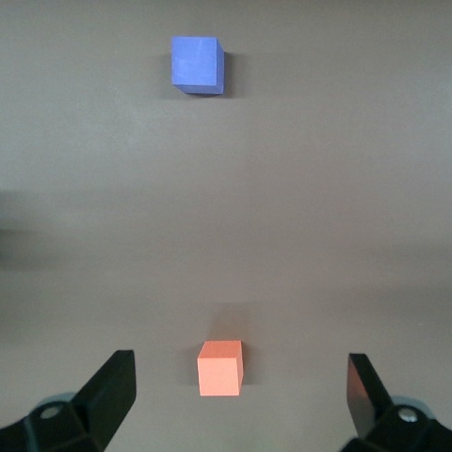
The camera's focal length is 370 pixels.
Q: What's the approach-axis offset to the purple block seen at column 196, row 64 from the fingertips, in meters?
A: 0.337
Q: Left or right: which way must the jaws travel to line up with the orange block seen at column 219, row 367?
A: left
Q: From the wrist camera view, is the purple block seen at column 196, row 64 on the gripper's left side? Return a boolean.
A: true
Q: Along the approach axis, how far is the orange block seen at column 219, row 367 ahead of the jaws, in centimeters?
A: 36.1
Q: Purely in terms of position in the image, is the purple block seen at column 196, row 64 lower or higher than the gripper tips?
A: higher
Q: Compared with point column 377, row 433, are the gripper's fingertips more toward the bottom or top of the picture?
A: top
